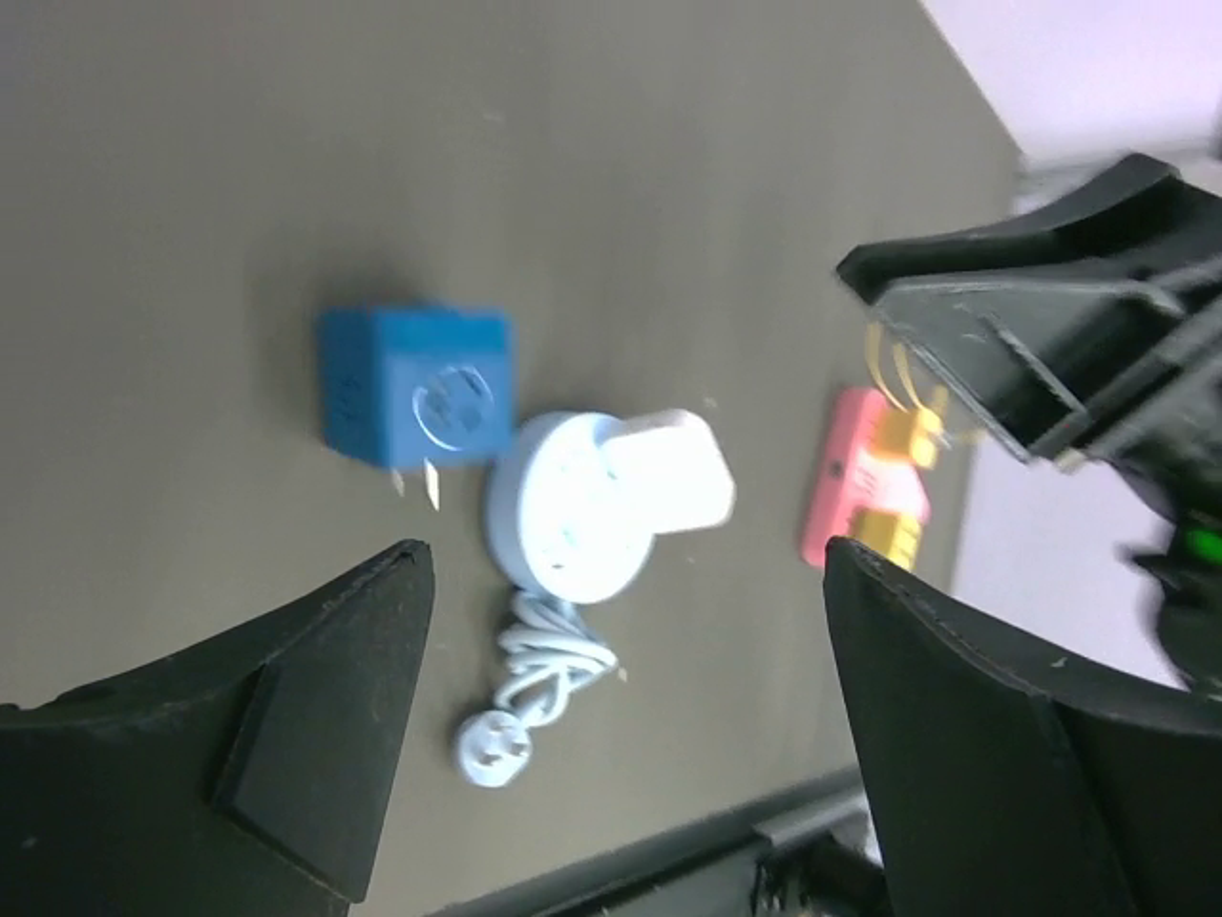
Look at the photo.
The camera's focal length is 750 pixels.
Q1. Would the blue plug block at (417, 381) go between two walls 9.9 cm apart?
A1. Yes

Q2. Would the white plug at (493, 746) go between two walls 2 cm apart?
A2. No

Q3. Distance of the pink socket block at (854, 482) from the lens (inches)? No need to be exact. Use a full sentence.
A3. The distance between the lens and the pink socket block at (854, 482) is 24 in.

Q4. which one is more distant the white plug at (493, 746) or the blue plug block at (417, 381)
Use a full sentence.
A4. Of the white plug at (493, 746) and the blue plug block at (417, 381), the camera is farther from the white plug.

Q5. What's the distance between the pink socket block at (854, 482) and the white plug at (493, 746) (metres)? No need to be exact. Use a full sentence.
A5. In the real scene, the pink socket block at (854, 482) and the white plug at (493, 746) are separated by 0.36 m, point to point.

